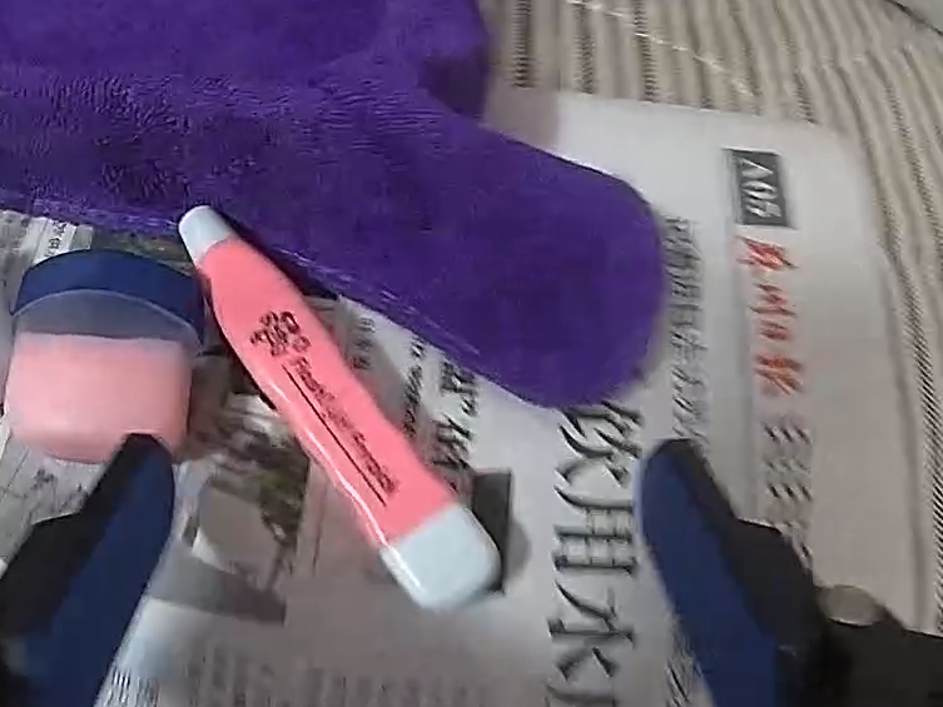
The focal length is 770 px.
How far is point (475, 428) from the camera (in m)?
0.137
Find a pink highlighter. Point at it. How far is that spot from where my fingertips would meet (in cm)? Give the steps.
Where the fingertips would meet: pixel (415, 459), depth ~ 12.9 cm
Pink highlighter: pixel (430, 539), depth ~ 11.6 cm
Ahead = object depth - fingertip depth = 11.6 - 12.9 = -1.3 cm
Right of the fingertips ~ 0.2 cm
Down from the fingertips ~ 1.0 cm
Total distance = sqrt(ahead**2 + right**2 + down**2) = sqrt((-1.3)**2 + 0.2**2 + 1.0**2) = 1.7 cm
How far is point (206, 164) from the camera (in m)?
0.135
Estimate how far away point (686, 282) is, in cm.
14.9
